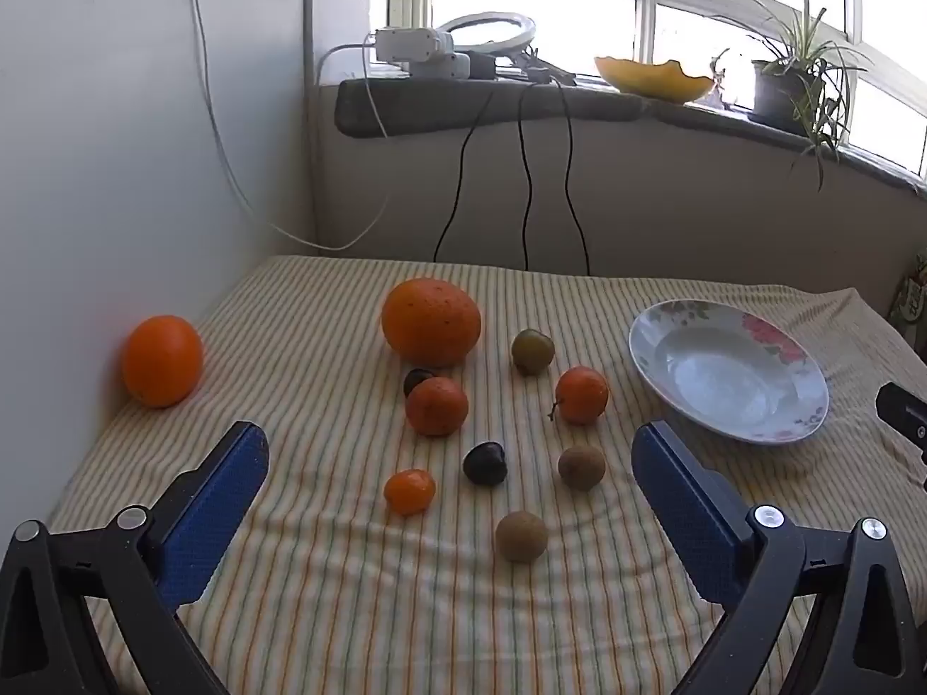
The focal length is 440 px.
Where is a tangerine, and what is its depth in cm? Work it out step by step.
Position in the image: (429, 321)
Edges: (380, 322), (480, 322)
Size in pixels = 480 - 380 = 100 px
True size ≈ 7.3 cm
Depth = focal length · true size / size in pixels = 440 · 7.3 / 100 = 32.1 cm
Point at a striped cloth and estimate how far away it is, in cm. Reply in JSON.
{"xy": [342, 618], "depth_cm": 15.5}
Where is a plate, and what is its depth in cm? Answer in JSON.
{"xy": [724, 365], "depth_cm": 31.0}
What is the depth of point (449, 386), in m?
0.26
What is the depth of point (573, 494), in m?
0.22
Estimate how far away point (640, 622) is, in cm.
14.8
